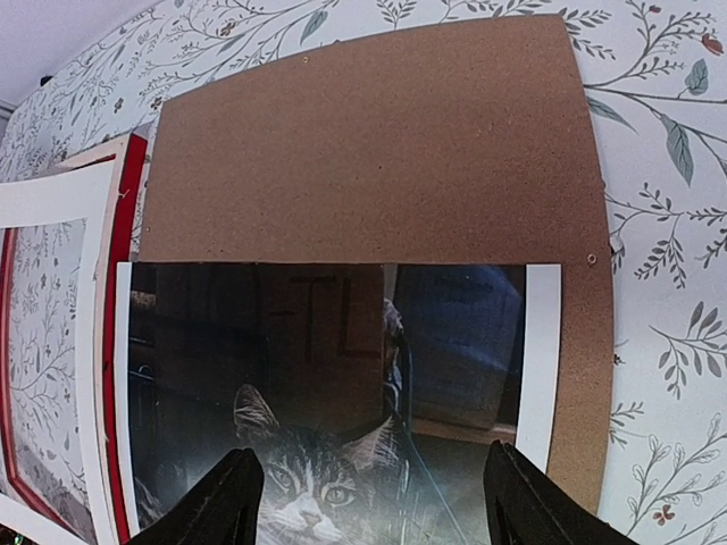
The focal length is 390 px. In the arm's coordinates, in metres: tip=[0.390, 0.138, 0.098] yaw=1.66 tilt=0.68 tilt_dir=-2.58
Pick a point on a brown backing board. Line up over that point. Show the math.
Brown backing board: at (429, 144)
Spot straight below the gripper: (433, 405)
Offset right in the image ≈ 0.004 m
Offset up in the image ≈ 0.130 m
Image right, in the arm's axes = (cos(yaw), sin(yaw)) = (cos(1.66), sin(1.66)) = (-0.089, 0.996)
Image up, in the arm's axes = (-sin(yaw), cos(yaw)) = (-0.996, -0.089)
Move = offset right · image right + offset up · image up = 0.004 · (-0.089, 0.996) + 0.130 · (-0.996, -0.089) = (-0.130, -0.008) m
New position = tip + move = (0.390, 0.138) + (-0.130, -0.008) = (0.260, 0.130) m
Length of the move = √((-0.130)² + (-0.008)²) = 0.130 m
Lined up before the move (within 0.02 m)? 0.130 ≥ 0.02, so no
